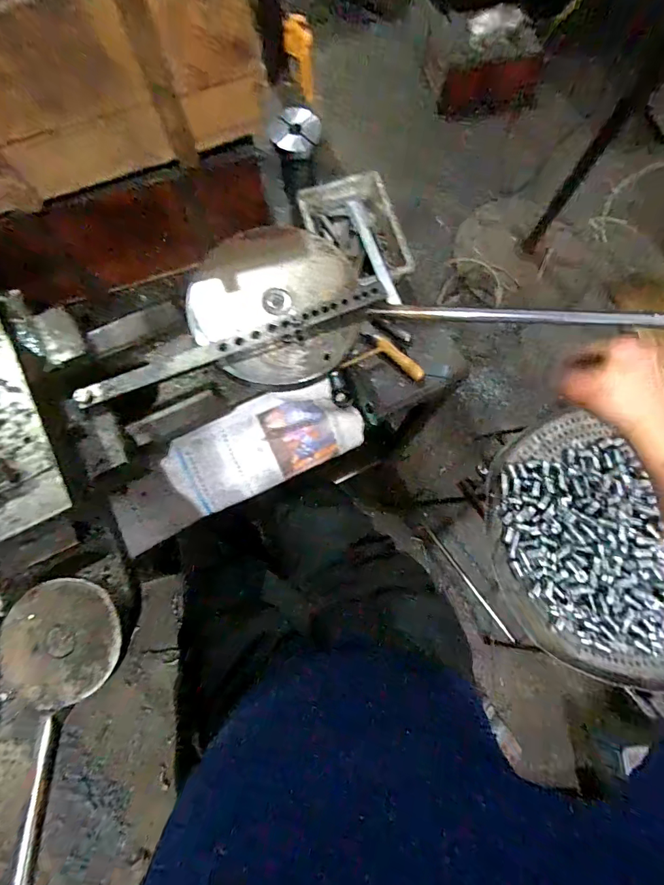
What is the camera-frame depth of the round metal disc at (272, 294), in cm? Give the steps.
Edges: (187, 323), (359, 324)
True span parallel to the image plane ≈ 19.0 cm
Span in pixels = √((359 − 187)² + (324 − 323)²) = 172 px
Focal length ≈ 430 px
Distance from the camera = focal length × true span ÷ span in pixels = 430 × 19.0 ÷ 172 = 47.5 cm
